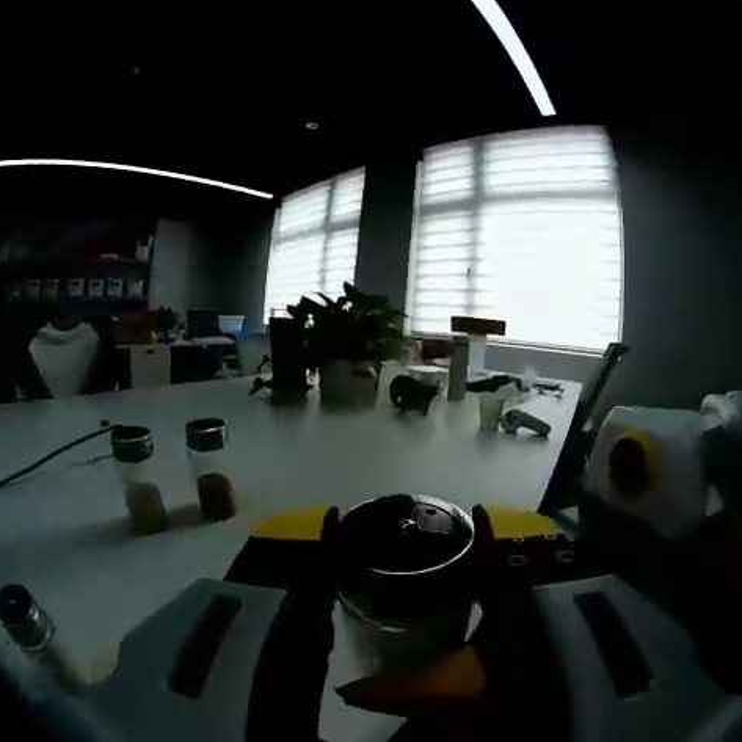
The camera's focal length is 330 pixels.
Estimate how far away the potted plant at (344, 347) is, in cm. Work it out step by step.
Physical size ≈ 31.7 cm
Opposite edges: (306, 361), (401, 329)
Apparent size = sqrt((401 - 306)^2 + (361 - 329)^2) = 100 px
Depth = focal length * physical size / apparent size = 330 * 31.7 / 100 = 104.6 cm
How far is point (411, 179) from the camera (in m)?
2.639
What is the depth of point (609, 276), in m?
1.849
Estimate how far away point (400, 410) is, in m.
0.951
